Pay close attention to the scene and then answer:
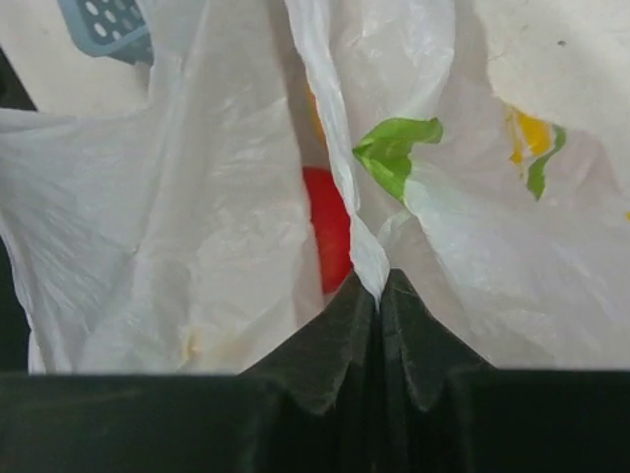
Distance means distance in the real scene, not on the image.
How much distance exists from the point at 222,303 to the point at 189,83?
3.83 inches

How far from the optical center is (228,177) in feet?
0.881

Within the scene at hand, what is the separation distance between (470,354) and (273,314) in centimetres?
17.8

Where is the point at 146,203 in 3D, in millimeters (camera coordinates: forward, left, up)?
(268, 74, 15)

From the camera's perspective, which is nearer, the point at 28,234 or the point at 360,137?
the point at 360,137

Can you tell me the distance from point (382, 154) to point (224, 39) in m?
0.114

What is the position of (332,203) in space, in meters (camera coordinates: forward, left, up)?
(0.280, -0.009, 0.016)

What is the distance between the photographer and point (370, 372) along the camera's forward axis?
0.298 feet

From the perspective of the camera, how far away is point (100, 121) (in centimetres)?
26.8

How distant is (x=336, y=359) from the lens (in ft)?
0.285

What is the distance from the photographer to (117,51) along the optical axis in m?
0.340

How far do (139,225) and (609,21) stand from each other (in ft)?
0.967

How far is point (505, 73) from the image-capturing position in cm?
35.0

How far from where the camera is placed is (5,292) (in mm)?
459

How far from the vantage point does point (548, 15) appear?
1.119ft

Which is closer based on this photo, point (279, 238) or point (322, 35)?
point (322, 35)

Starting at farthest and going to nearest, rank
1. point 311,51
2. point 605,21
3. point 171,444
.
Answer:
point 605,21 > point 311,51 > point 171,444
